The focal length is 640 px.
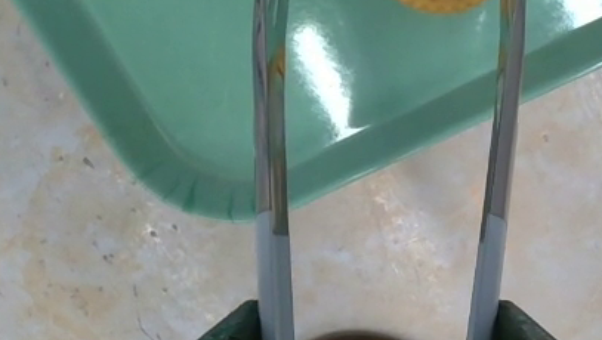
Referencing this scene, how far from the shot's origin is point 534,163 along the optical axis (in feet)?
0.751

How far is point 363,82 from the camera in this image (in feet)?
0.754

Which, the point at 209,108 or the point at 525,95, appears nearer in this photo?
the point at 525,95

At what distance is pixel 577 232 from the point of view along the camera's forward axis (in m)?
0.233

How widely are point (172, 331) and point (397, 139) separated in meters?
0.134

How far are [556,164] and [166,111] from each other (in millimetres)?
146

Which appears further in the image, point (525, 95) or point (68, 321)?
point (68, 321)

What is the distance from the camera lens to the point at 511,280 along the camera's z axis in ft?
0.802

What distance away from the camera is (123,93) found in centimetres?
24.8

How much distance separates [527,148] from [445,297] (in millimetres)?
70

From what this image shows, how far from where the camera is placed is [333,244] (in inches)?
10.07

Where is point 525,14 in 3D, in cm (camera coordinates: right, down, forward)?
(7.5, -5.2, 21.0)

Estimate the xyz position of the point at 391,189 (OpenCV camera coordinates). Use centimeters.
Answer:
(3.5, 0.8, 24.4)

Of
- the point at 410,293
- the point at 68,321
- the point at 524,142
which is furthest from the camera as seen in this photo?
the point at 68,321

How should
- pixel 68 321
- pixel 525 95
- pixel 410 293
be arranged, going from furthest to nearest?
pixel 68 321
pixel 410 293
pixel 525 95

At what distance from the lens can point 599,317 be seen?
0.792ft

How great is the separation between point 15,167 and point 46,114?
0.028 m

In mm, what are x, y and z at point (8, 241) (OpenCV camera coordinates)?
(-121, 31, 286)

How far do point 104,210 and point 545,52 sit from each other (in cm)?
18.1

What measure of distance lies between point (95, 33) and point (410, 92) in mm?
114

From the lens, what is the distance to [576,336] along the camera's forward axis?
0.246 metres

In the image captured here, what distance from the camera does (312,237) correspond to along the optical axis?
0.841ft

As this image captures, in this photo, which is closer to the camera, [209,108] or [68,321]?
[209,108]
